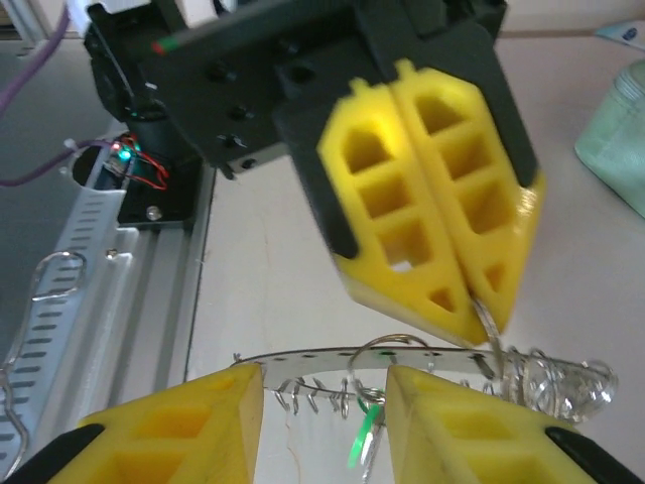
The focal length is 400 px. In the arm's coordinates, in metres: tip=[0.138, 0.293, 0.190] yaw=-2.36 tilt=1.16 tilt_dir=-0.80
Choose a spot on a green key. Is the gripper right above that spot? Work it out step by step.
Green key: at (360, 441)
Where the gripper would land: below the picture
Error right in the picture ≈ 0.027 m
Error up in the picture ≈ 0.027 m
Picture right, in the arm's axes = (cos(yaw), sin(yaw)) = (cos(-2.36), sin(-2.36)) = (-0.710, -0.704)
Picture up, in the arm's axes = (-sin(yaw), cos(yaw)) = (0.704, -0.710)
Move = error right × picture right + error up × picture up = 0.027 × (-0.710, -0.704) + 0.027 × (0.704, -0.710) = (0.000, -0.038) m
Target = tip + move = (0.138, 0.293) + (0.000, -0.038) = (0.138, 0.255) m
Length of the move = √(0.000² + (-0.038)²) = 0.038 m
Lined up (within 0.02 m)? 0.038 ≥ 0.02, so no
